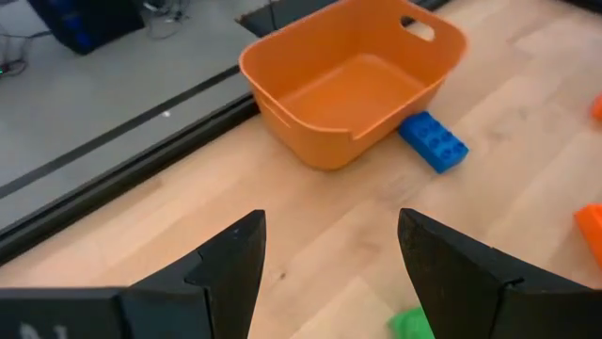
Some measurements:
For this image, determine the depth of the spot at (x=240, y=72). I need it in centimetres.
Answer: 177.8 centimetres
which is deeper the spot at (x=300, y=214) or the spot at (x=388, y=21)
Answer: The spot at (x=388, y=21)
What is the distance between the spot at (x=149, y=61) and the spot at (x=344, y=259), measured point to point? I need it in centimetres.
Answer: 206.9 centimetres
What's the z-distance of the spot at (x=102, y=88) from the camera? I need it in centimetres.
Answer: 176.9 centimetres
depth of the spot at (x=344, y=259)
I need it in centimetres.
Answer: 25.9 centimetres
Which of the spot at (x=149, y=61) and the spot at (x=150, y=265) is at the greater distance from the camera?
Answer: The spot at (x=149, y=61)
